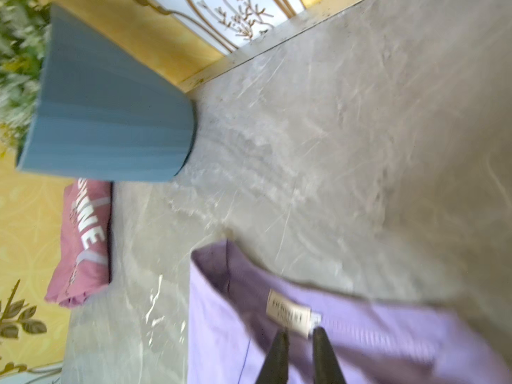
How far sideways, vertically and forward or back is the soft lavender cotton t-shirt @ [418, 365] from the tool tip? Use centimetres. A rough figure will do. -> 6 cm to the right, 3 cm down and 1 cm forward in the hand's frame.
